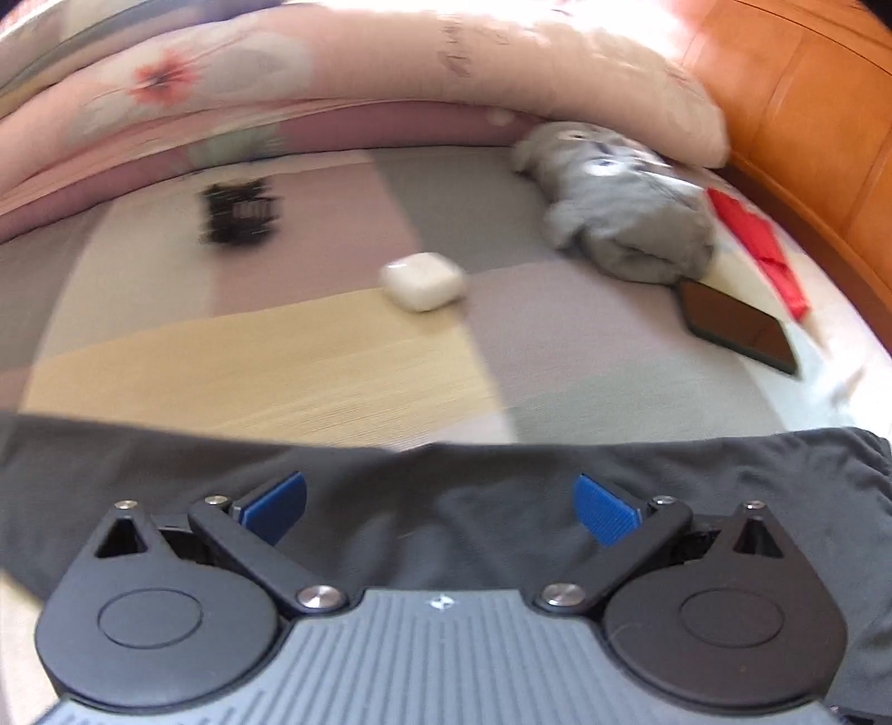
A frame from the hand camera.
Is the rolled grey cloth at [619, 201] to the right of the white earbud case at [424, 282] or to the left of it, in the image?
right
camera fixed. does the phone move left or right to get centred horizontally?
left
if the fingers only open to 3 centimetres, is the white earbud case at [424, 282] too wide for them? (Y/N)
Y
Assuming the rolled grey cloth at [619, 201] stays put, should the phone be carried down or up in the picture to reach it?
up
